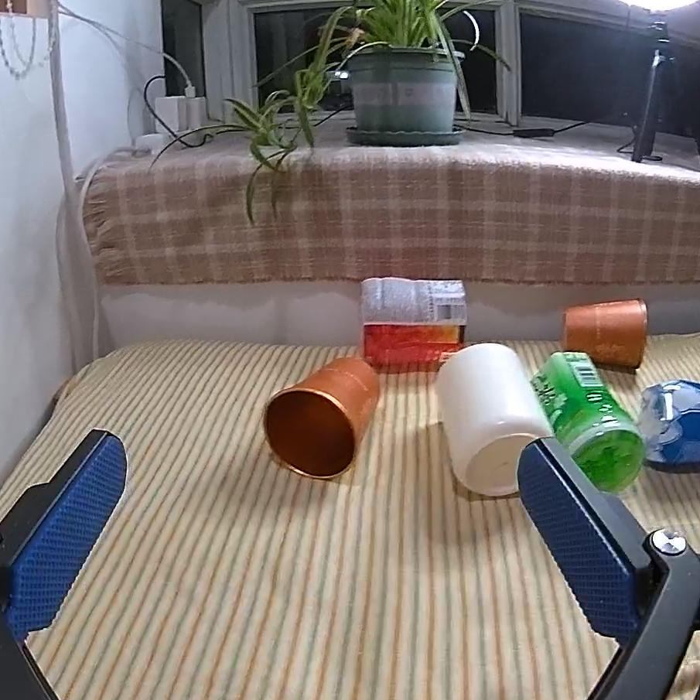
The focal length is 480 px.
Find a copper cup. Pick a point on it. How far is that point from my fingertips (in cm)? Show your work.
Where the fingertips would meet: pixel (316, 429), depth: about 13.1 cm
Copper cup: pixel (317, 420), depth: about 36.2 cm
Forward = object depth - fingertip depth = 36.2 - 13.1 = 23.1 cm
Right of the fingertips: about 0.0 cm
Down from the fingertips: about 5.4 cm
Straight-line distance = sqrt(forward^2 + right^2 + down^2) = sqrt(23.1^2 + 0.0^2 + 5.4^2) = 23.7 cm
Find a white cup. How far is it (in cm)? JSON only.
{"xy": [485, 395], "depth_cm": 29.6}
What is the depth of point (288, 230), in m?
0.483
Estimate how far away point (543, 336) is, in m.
0.501
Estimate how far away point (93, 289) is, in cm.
52.5
